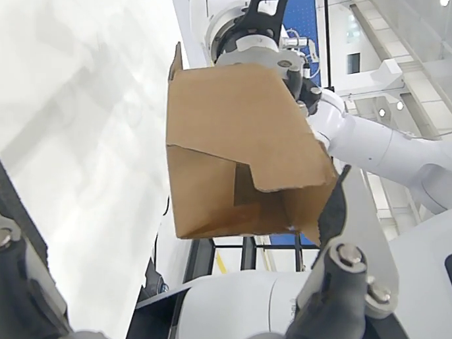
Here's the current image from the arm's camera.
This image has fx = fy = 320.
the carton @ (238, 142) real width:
84 mm.
